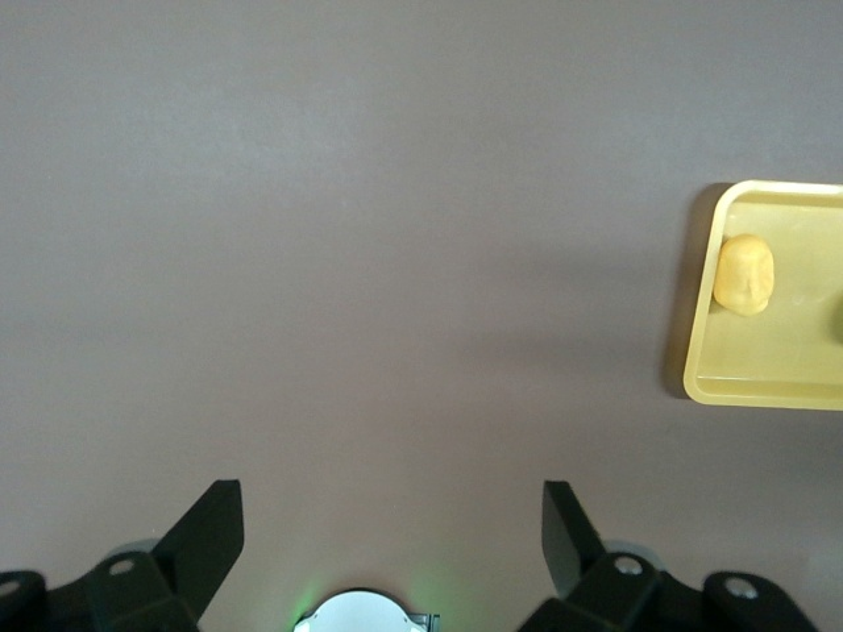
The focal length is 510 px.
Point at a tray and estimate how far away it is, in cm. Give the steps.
Position in the image: (777, 356)
Edge pixels: (762, 406), (772, 181)
Span in the image = √((772 − 762)² + (406 − 181)²) = 225 px
Actual span ≈ 26.6 cm
Distance = focal length × actual span / span in the image = 510 × 26.6 / 225 = 60.3 cm
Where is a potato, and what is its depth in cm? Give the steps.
Position in the image: (744, 277)
Edge pixels: (744, 235), (744, 315)
Span in the image = 315 − 235 = 80 px
Actual span ≈ 9.0 cm
Distance = focal length × actual span / span in the image = 510 × 9.0 / 80 = 57.4 cm
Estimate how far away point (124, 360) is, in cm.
63.5
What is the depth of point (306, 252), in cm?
59.8
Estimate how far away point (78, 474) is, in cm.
67.4
